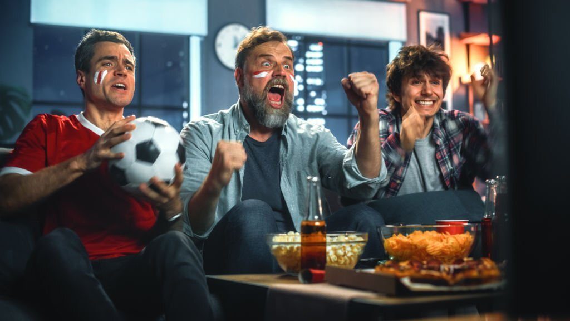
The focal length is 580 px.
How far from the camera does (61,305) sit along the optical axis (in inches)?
44.6

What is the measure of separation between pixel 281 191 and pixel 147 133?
1.79 ft

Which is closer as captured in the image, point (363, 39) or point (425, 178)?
point (425, 178)

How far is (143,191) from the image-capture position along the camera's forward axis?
1.39 m

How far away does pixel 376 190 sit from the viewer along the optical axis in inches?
71.9

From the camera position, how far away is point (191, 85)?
577 cm

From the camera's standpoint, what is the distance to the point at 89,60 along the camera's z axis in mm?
1685

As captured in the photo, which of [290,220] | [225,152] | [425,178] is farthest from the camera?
[425,178]

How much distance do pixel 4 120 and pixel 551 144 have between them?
526 centimetres

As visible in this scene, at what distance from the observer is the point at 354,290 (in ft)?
2.88

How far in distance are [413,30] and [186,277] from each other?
20.1 feet

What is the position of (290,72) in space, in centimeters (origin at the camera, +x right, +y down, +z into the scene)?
(2, -31, 204)

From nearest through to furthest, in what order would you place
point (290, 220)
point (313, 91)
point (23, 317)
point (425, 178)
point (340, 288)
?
point (340, 288)
point (23, 317)
point (290, 220)
point (425, 178)
point (313, 91)

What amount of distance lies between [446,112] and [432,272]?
1606 mm

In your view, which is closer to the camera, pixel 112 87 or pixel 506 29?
pixel 506 29

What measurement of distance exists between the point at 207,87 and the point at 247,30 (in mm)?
730

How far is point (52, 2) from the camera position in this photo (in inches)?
205

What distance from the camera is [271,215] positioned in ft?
4.96

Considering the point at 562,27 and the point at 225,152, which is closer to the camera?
the point at 562,27

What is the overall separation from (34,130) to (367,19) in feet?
17.8

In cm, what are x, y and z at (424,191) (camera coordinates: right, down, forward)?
(51, 11, 213)

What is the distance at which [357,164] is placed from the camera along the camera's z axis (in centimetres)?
179

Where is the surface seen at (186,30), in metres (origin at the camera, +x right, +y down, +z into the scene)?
(-0.96, -1.27, 5.70)
